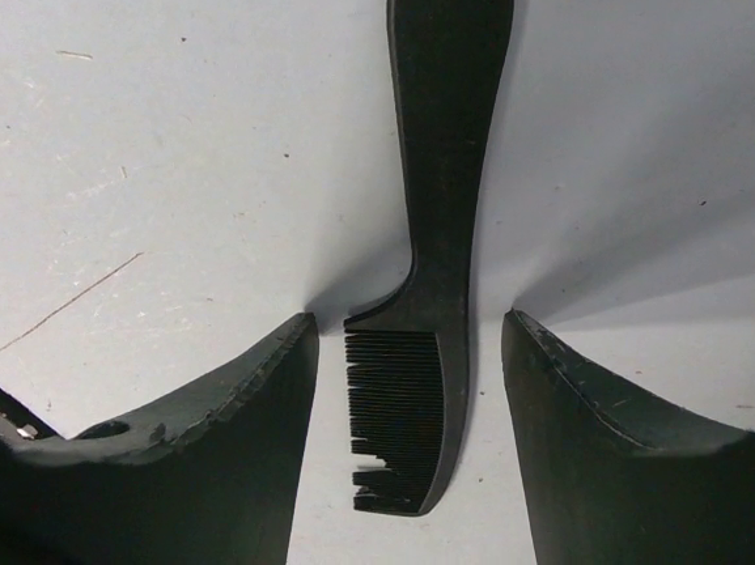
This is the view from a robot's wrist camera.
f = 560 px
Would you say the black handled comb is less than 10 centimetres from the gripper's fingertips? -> yep
